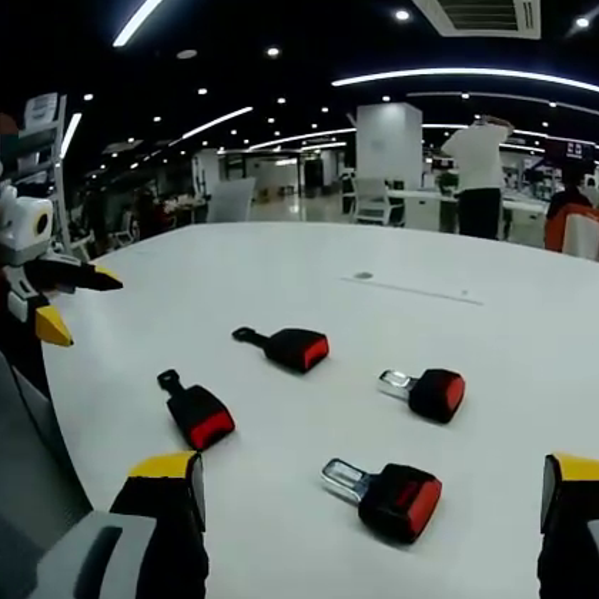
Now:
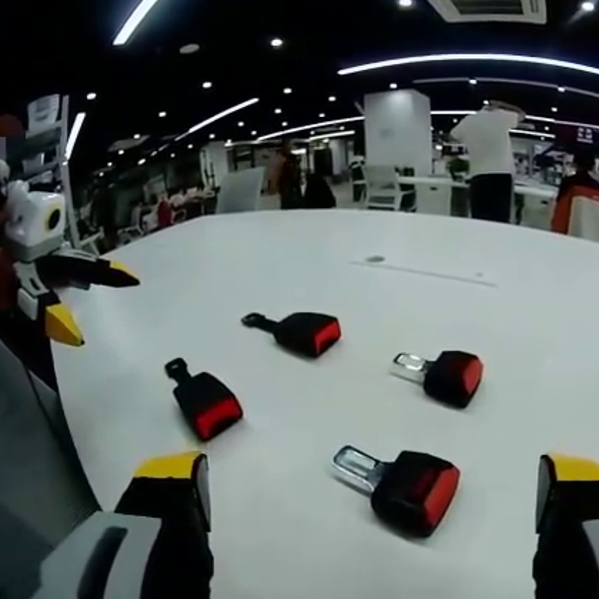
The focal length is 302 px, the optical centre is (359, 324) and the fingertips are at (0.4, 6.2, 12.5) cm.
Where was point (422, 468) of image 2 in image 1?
[406, 480]
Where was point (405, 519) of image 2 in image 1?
[390, 528]
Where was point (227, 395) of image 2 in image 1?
[219, 408]
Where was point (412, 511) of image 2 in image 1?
[397, 519]
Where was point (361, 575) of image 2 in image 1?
[349, 580]
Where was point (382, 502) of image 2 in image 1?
[369, 511]
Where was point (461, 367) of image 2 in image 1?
[444, 384]
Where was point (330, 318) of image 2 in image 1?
[319, 335]
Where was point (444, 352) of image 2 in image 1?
[428, 371]
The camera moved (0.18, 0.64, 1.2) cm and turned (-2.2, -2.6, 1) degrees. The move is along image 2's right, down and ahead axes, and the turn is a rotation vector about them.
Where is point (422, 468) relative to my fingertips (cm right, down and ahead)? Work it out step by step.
Match in image 1: (406, 480)
Lens distortion: too large to triangulate
Depth by eye ≈ 18.2 cm
Right of the camera ≈ 4.2 cm
Down from the camera ≈ 9.6 cm
Offset = (right, down, depth) - fingertips = (4.2, 9.6, 18.2) - (0.4, 6.2, 12.5) = (3.8, 3.4, 5.7) cm
Between the fingers? no
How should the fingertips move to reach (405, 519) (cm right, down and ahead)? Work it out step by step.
Match in image 1: (390, 528)
Lens distortion: too large to triangulate
Depth by eye ≈ 16.2 cm
Right of the camera ≈ 2.9 cm
Down from the camera ≈ 12.5 cm
Offset = (right, down, depth) - fingertips = (2.9, 12.5, 16.2) - (0.4, 6.2, 12.5) = (2.5, 6.3, 3.7) cm
Between the fingers? no
